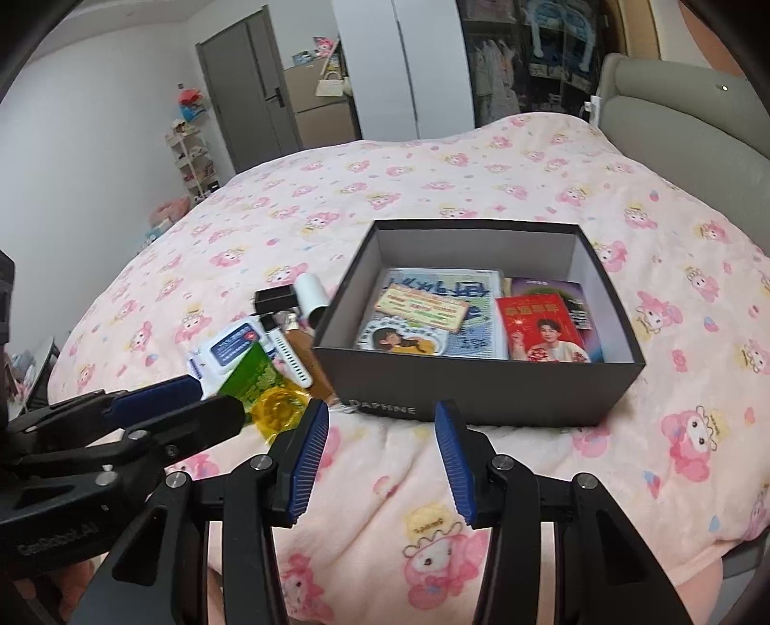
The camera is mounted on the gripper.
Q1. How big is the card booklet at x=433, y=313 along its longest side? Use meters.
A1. 0.107 meters

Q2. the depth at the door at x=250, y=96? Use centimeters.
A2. 185.0 centimeters

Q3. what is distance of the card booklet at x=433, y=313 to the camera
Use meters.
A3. 0.338 meters

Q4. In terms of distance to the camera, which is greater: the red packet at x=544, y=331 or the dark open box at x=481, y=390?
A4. the red packet

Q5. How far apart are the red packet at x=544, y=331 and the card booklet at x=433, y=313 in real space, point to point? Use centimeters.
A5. 12.9 centimeters

